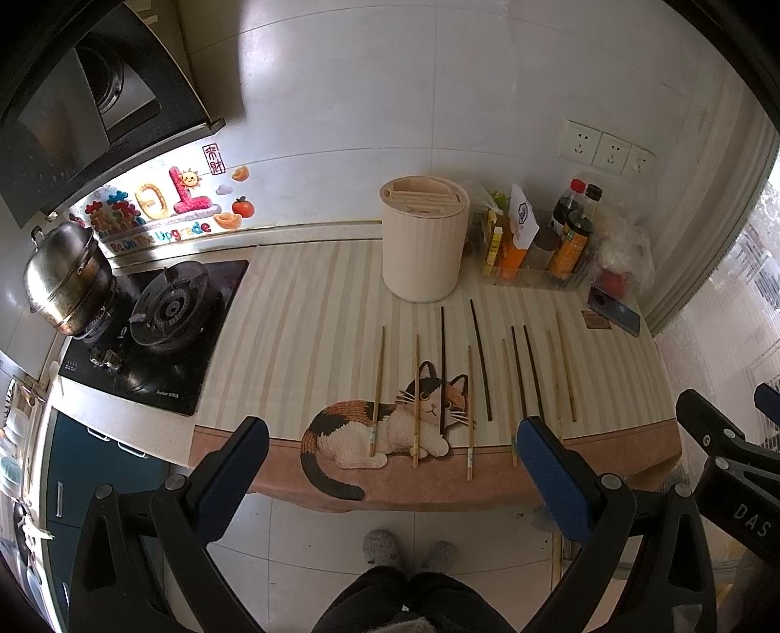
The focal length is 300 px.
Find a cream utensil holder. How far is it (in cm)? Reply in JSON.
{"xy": [423, 239], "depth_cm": 44.3}
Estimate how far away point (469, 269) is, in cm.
61.3
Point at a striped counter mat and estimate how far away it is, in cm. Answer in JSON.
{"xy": [302, 312], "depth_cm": 56.0}
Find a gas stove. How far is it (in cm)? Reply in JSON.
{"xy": [161, 322], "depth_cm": 51.2}
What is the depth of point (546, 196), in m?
0.545
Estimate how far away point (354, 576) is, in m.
0.823
